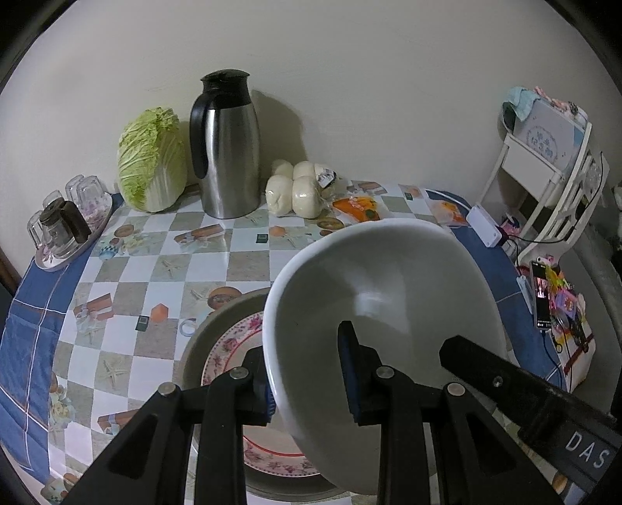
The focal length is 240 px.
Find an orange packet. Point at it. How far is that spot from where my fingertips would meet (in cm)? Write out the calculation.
Where the fingertips would meet: pixel (309, 328), depth ≈ 13.1 cm
Orange packet: pixel (357, 204), depth ≈ 44.1 cm
Ahead = object depth − fingertip depth = 44.1 − 13.1 = 31.0 cm
Right of the fingertips ≈ 9.2 cm
Down from the fingertips ≈ -15.4 cm
Distance = √(ahead² + right² + down²) = √(31.0² + 9.2² + (-15.4)²) = 35.8 cm
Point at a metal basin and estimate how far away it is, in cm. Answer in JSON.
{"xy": [209, 329], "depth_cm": 23.3}
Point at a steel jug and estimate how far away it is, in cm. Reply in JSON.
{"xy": [229, 147], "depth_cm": 34.5}
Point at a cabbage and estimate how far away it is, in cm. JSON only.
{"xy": [151, 159], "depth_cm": 32.0}
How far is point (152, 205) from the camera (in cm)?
38.9
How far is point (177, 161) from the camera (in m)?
0.372
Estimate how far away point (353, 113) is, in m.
0.443
